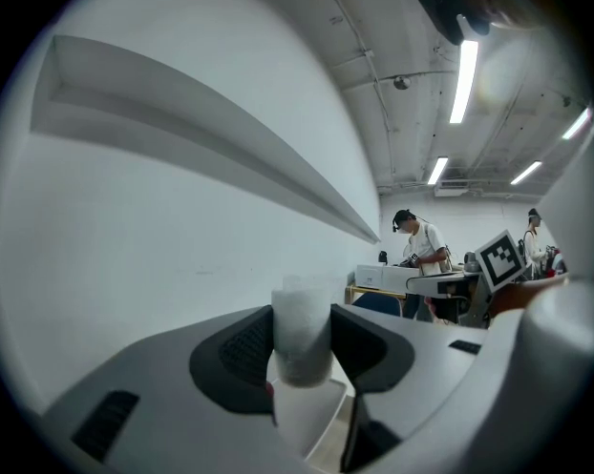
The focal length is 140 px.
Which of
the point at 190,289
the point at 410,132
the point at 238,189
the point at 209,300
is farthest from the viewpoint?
the point at 410,132

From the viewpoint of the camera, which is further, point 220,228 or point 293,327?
point 220,228

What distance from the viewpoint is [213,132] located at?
35.4cm

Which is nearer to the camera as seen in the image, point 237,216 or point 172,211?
point 172,211

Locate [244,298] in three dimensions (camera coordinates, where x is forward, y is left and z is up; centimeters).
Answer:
(48.4, 18.9, -22.7)

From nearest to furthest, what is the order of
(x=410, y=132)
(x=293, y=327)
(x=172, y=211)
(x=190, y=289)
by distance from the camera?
(x=293, y=327) < (x=172, y=211) < (x=190, y=289) < (x=410, y=132)

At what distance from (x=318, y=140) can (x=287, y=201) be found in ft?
1.122

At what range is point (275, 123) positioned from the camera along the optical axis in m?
0.379

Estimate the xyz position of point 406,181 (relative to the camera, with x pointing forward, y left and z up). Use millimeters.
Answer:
(3381, -3111, 1576)

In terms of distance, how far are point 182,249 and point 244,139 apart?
1.271 ft

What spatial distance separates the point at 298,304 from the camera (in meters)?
0.084

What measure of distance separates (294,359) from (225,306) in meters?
0.440

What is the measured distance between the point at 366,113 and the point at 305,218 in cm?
212.5

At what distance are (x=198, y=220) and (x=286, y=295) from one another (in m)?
0.393

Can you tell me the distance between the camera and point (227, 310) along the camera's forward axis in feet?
1.393

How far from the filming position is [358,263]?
1.993 m

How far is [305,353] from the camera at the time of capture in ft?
0.259

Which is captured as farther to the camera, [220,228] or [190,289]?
[220,228]

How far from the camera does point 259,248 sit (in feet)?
1.789

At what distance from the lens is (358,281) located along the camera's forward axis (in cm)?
142.9

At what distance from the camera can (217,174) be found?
395 millimetres

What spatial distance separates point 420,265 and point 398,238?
3369 mm

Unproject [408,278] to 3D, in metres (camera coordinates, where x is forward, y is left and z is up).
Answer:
(1.105, -1.019, -0.377)
